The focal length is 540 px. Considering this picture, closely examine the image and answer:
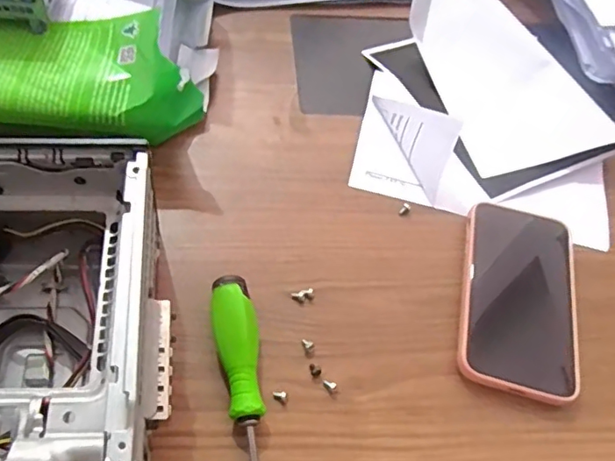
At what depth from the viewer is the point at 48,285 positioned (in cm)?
36.5

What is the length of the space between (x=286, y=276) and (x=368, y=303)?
0.063 m

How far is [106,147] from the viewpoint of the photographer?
1.069 feet

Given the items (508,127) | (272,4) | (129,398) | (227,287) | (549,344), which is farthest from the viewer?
(272,4)

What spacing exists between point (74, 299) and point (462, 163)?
34.0cm

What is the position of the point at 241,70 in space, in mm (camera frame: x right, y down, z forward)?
(-66, -156, 532)

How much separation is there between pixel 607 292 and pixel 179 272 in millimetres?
323

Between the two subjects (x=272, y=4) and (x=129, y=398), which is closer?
(x=129, y=398)

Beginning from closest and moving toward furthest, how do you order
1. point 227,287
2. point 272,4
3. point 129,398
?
point 129,398 < point 227,287 < point 272,4

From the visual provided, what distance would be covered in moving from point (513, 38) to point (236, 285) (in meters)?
0.372

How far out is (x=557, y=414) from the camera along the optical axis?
0.383m

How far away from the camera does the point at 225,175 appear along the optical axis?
455mm

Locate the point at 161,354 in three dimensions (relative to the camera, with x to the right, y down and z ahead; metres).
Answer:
(-0.083, 0.071, 0.298)

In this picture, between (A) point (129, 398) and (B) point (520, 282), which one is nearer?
(A) point (129, 398)

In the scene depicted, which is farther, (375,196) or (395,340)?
(375,196)

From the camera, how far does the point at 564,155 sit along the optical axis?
1.644ft

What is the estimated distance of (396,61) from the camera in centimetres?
56.4

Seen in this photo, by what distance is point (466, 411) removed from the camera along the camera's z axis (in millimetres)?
375

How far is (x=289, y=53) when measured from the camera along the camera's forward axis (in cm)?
55.8

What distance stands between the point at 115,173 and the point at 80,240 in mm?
69

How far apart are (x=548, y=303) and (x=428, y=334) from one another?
0.092m

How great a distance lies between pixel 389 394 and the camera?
37.1 cm

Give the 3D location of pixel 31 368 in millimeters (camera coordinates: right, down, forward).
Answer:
(-182, 91, 335)
